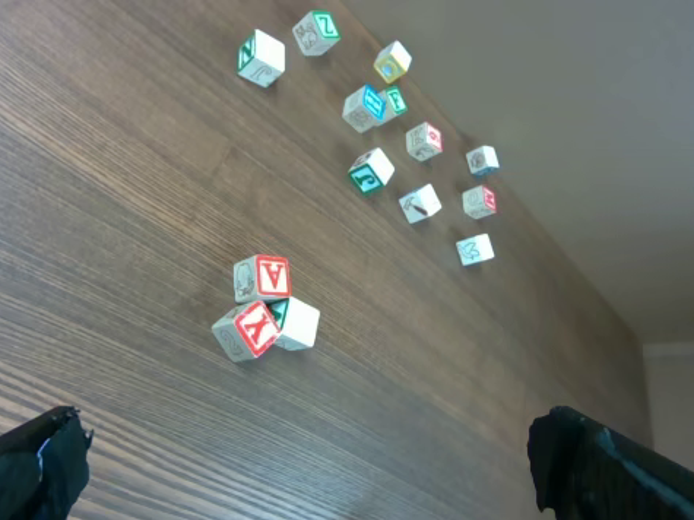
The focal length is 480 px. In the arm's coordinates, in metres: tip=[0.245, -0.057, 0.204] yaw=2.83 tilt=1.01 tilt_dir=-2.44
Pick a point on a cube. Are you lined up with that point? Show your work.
Cube: pixel (262, 53)
Going straight down, the gripper lands at: (48, 431)
Gap right in the picture ~ 0.099 m
Gap up in the picture ~ 0.297 m
Picture right, in the arm's axes = (cos(yaw), sin(yaw)) = (cos(2.83), sin(2.83)) = (-0.952, 0.307)
Picture up, in the arm's axes = (-sin(yaw), cos(yaw)) = (-0.307, -0.952)
Move = gap right * picture right + gap up * picture up = 0.099 * (-0.952, 0.307) + 0.297 * (-0.307, -0.952) = (-0.185, -0.252) m
Goal = tip + move = (0.245, -0.057) + (-0.185, -0.252) = (0.060, -0.309) m
Distance to move = sqrt((-0.185)**2 + (-0.252)**2) = 0.313 m
Lined up (within 0.02 m)? 0.313 >= 0.02, so no
